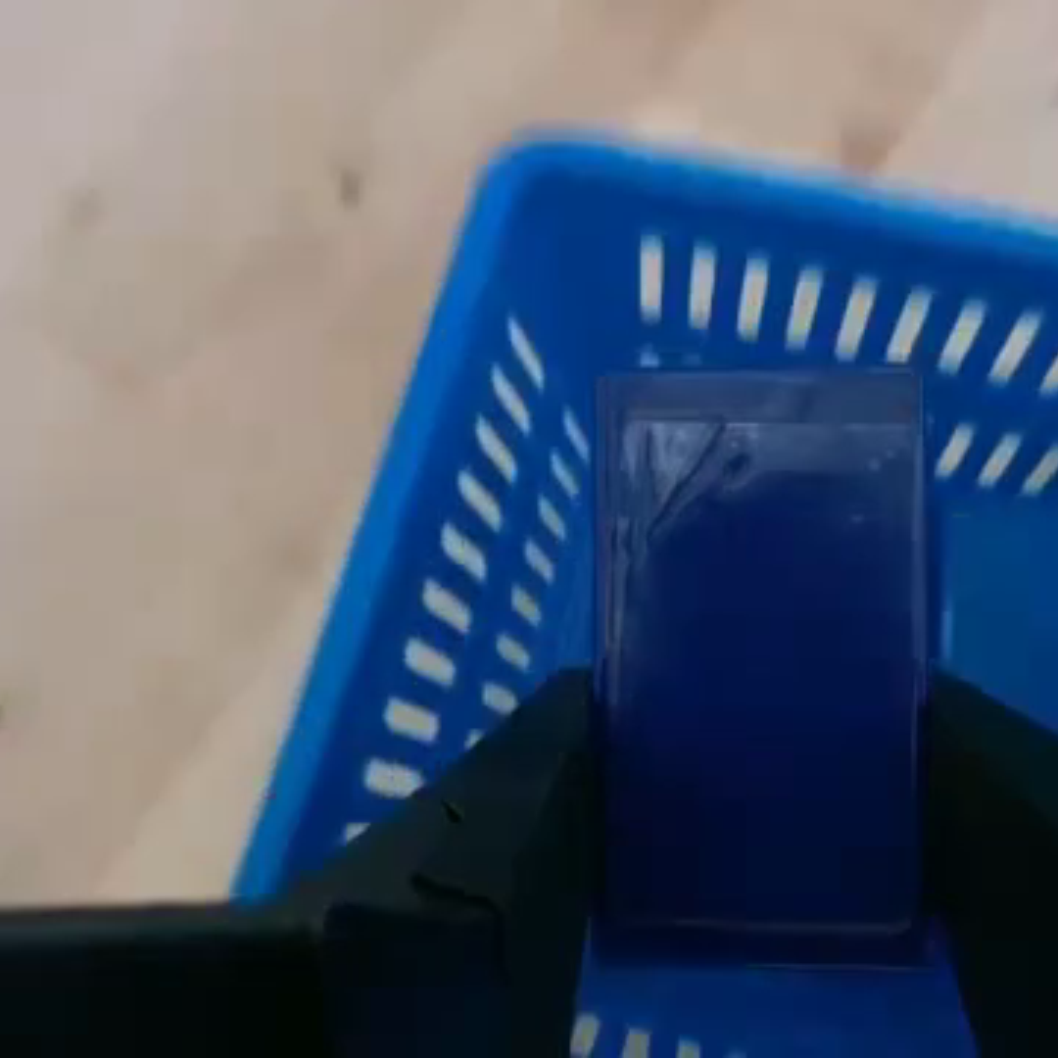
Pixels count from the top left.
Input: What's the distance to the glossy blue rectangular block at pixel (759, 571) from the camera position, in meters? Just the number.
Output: 0.090
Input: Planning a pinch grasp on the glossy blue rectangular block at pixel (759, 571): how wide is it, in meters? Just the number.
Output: 0.030
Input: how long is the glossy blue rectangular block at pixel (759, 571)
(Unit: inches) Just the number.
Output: 2.2
